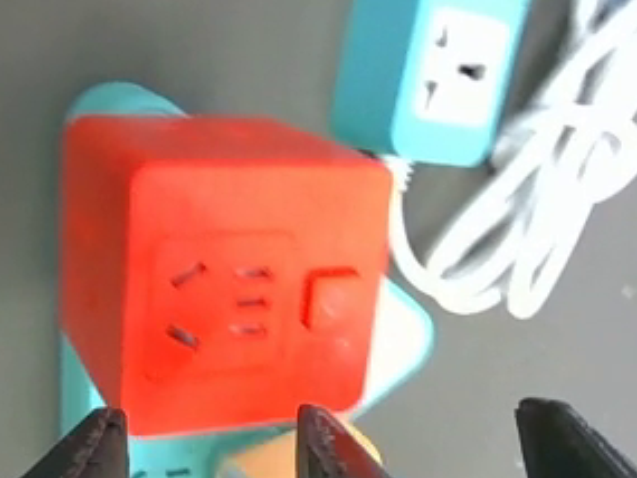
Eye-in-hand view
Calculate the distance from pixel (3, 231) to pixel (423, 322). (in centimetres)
13.5
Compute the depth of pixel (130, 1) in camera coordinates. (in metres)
0.245
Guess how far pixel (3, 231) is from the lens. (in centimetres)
23.7
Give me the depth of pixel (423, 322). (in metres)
0.288
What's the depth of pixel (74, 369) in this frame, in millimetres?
250
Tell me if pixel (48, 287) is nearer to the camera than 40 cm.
yes
